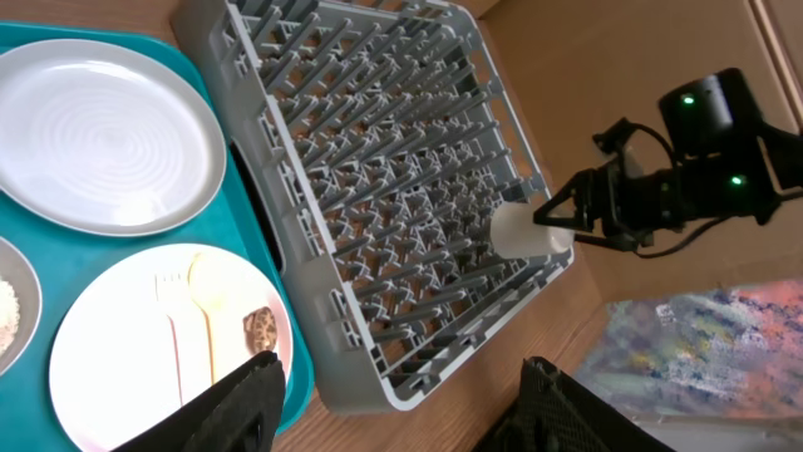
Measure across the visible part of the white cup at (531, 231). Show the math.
Actual size: about 6.5 cm
Endpoints: (531, 205), (531, 256)
Size in pixels = 256 - 205 = 51 px
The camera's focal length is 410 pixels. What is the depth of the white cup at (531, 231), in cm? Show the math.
Depth = focal length * actual size / size in pixels = 410 * 6.5 / 51 = 52.3 cm
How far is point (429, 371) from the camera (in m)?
0.46
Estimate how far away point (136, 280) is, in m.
0.34
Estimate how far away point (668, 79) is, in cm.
80.5
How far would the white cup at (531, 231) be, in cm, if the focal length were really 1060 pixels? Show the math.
Depth = focal length * actual size / size in pixels = 1060 * 6.5 / 51 = 135.1 cm
